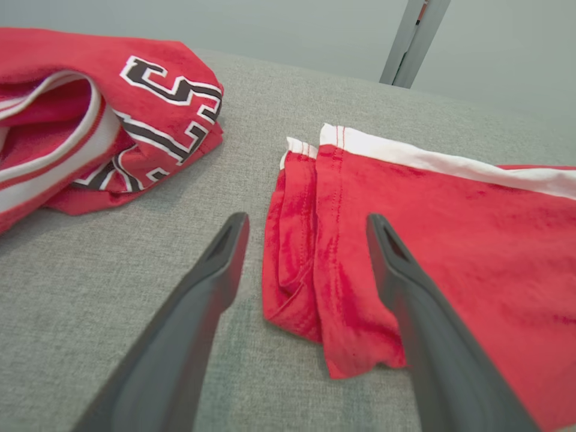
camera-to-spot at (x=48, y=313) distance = 13.0 centimetres.
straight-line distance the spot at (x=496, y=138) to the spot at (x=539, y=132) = 8.7 centimetres.
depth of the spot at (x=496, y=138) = 28.8 centimetres.
